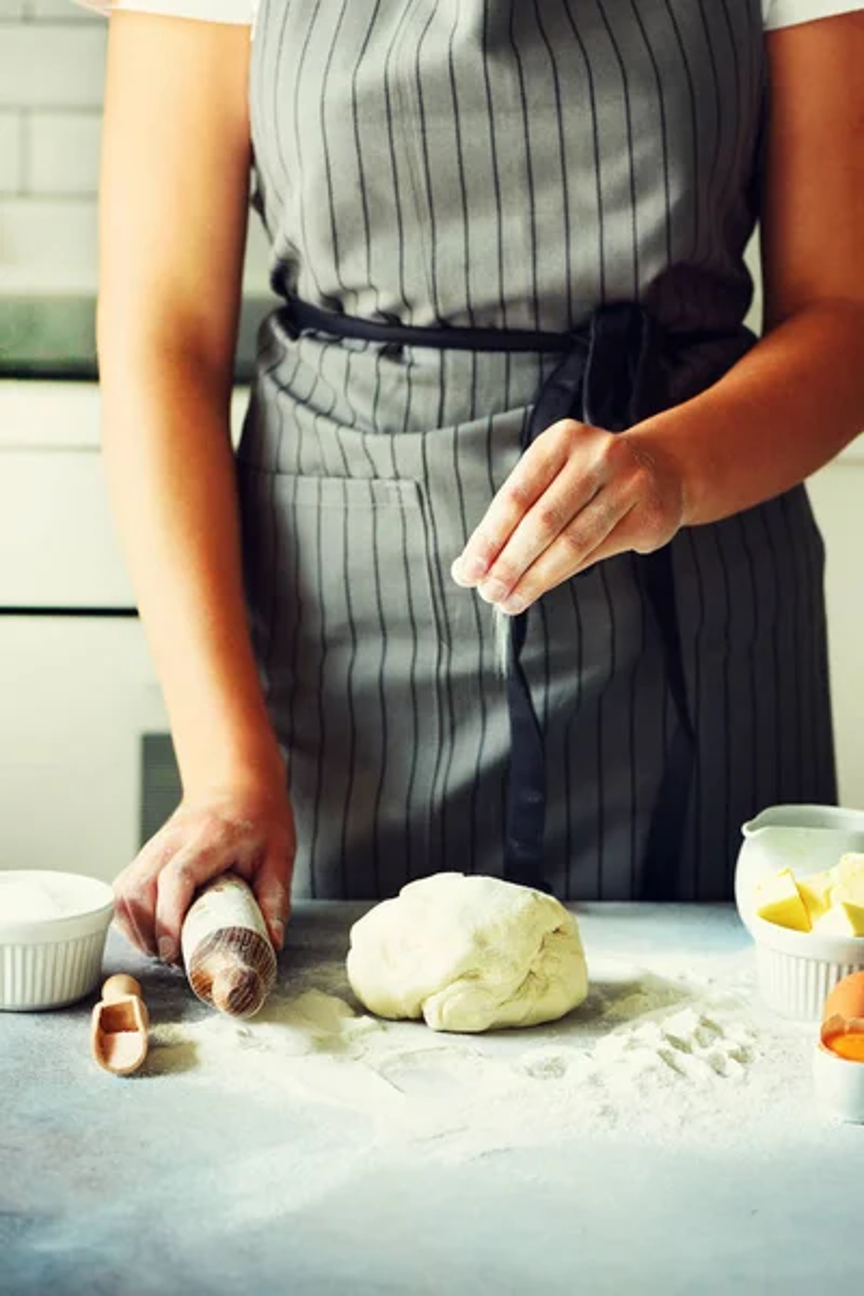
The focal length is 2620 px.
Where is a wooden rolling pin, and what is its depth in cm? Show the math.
Position in the image: (227, 949)
Opposite edges: (219, 878), (238, 1016)
Size in the image = √((238 - 219)² + (1016 - 878)²) = 139 px
Real size ≈ 7.5 cm
Distance = focal length × real size / size in the image = 2620 × 7.5 / 139 = 141.4 cm
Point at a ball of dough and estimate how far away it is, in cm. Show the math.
Position in the image: (467, 955)
Opposite edges: (351, 951), (584, 960)
Size in the image = √((584 - 351)² + (960 - 951)²) = 233 px
Real size ≈ 12.6 cm
Distance = focal length × real size / size in the image = 2620 × 12.6 / 233 = 141.7 cm
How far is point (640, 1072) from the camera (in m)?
1.335
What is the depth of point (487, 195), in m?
1.650
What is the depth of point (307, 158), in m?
1.668
